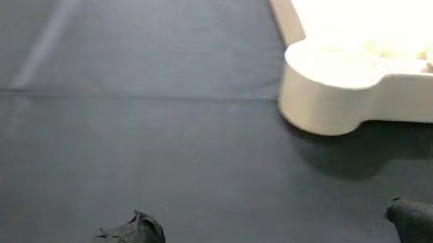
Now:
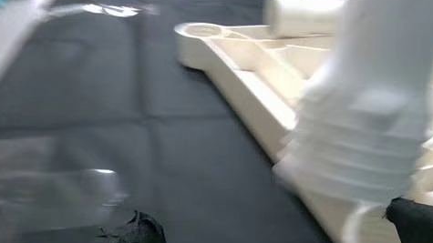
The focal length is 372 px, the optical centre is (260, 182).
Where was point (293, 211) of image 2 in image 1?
out of view
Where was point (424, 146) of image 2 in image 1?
moved
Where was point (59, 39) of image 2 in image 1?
out of view
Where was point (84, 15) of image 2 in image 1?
out of view
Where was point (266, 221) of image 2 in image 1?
out of view
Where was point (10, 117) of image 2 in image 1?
out of view
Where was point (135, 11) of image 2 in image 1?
out of view
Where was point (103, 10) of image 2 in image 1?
out of view
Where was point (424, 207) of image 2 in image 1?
on the gripper
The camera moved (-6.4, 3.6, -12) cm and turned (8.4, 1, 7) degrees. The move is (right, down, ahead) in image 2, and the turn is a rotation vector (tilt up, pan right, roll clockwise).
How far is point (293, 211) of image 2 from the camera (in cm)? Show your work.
Match in image 1: out of view, so can't triangulate
Depth by eye ≈ 25.3 cm
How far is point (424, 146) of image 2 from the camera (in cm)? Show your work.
Match in image 1: it moved, so can't triangulate
Depth by eye ≈ 15.4 cm
